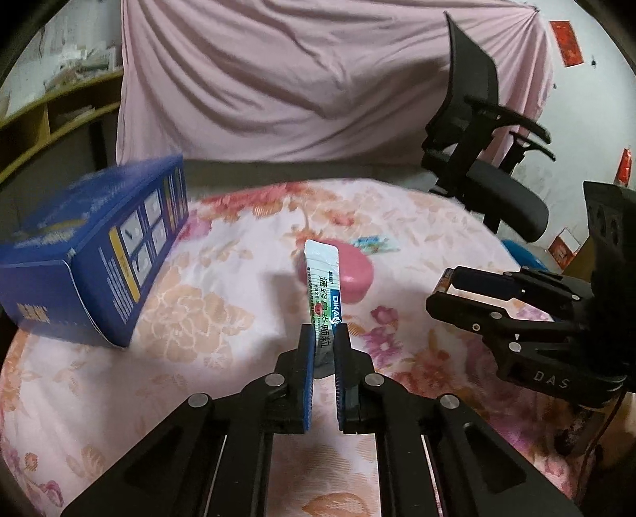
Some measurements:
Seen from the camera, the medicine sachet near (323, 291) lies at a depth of 5 in.
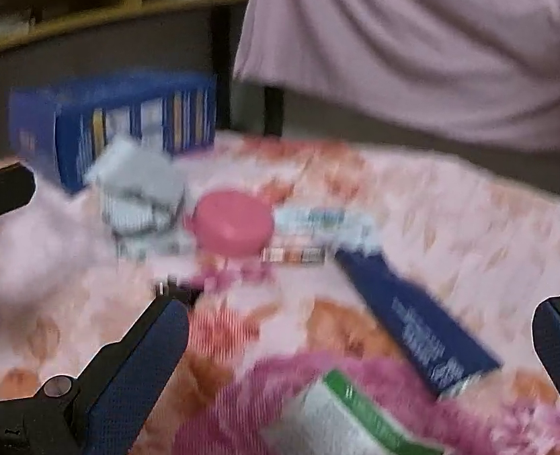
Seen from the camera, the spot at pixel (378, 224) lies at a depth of 12 in.
